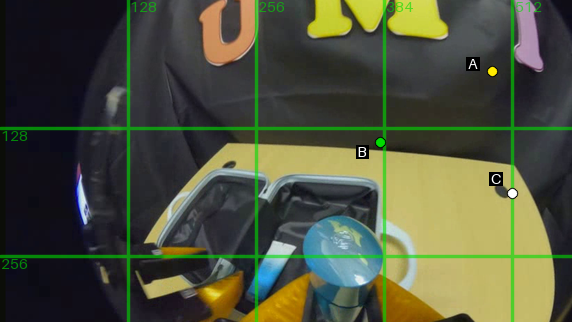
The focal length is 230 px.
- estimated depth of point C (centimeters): 36.9
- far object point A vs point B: point B
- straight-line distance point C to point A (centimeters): 38.8
